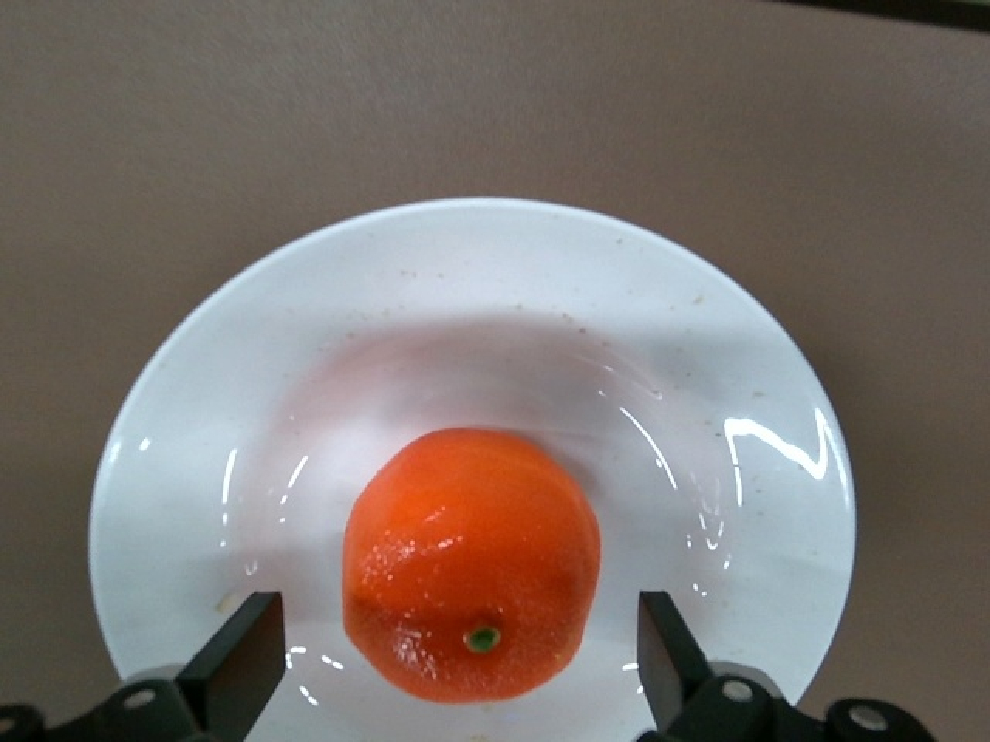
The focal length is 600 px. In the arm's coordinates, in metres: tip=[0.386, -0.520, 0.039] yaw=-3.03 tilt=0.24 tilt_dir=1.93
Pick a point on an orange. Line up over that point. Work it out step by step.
Orange: at (472, 565)
Where the gripper would land: (462, 604)
Error right in the picture ~ 0.003 m
Error up in the picture ~ 0.022 m
Picture right, in the arm's axes = (cos(yaw), sin(yaw)) = (cos(-3.03), sin(-3.03)) = (-0.994, -0.111)
Picture up, in the arm's axes = (-sin(yaw), cos(yaw)) = (0.111, -0.994)
Move = error right * picture right + error up * picture up = 0.003 * (-0.994, -0.111) + 0.022 * (0.111, -0.994) = (-0.001, -0.022) m
New position = tip + move = (0.386, -0.520) + (-0.001, -0.022) = (0.385, -0.542) m
Length of the move = sqrt((-0.001)**2 + (-0.022)**2) = 0.022 m
Lined up before the move (within 0.02 m)? 0.022 >= 0.02, so no
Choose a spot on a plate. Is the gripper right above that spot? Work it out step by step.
Plate: at (495, 309)
Where the gripper would land: (462, 604)
Error right in the picture ~ 0.012 m
Error up in the picture ~ 0.075 m
Picture right, in the arm's axes = (cos(yaw), sin(yaw)) = (cos(-3.03), sin(-3.03)) = (-0.994, -0.111)
Picture up, in the arm's axes = (-sin(yaw), cos(yaw)) = (0.111, -0.994)
Move = error right * picture right + error up * picture up = 0.012 * (-0.994, -0.111) + 0.075 * (0.111, -0.994) = (-0.004, -0.076) m
New position = tip + move = (0.386, -0.520) + (-0.004, -0.076) = (0.382, -0.596) m
Length of the move = sqrt((-0.004)**2 + (-0.076)**2) = 0.076 m
Lined up (within 0.02 m)? 0.076 >= 0.02, so no
